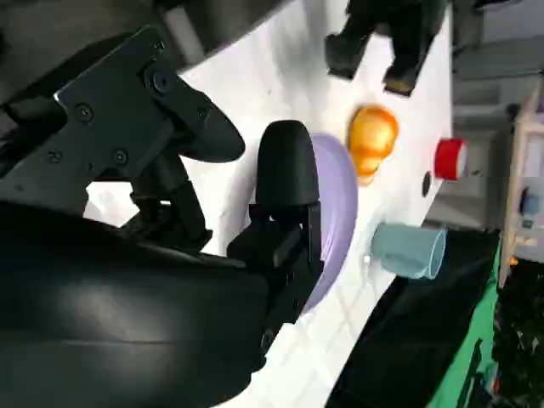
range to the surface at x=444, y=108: 762mm
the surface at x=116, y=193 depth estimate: 208mm
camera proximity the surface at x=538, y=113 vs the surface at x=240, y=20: the surface at x=240, y=20
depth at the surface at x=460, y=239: 1158mm
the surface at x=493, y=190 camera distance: 1956mm
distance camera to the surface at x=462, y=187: 2061mm
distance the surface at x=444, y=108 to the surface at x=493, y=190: 1508mm
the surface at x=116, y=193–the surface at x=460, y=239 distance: 1220mm
